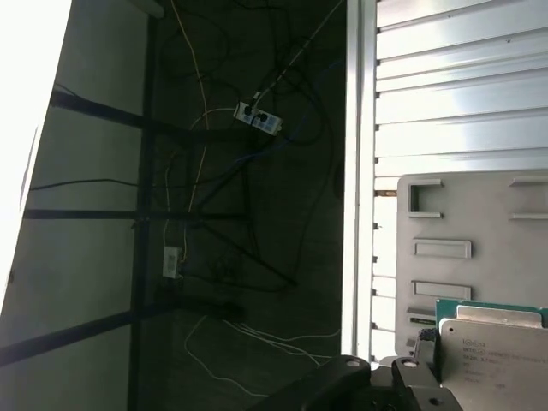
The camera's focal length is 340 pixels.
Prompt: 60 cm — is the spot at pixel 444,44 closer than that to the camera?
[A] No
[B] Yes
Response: [B]

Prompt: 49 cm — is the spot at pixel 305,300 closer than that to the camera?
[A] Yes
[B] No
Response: [B]

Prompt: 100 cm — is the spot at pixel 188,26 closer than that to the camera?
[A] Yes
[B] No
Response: [B]

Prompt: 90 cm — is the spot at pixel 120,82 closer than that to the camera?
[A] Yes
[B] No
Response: [B]

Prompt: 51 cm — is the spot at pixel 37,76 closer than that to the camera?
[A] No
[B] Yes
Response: [B]

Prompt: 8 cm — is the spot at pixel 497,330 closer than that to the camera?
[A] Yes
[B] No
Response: [B]

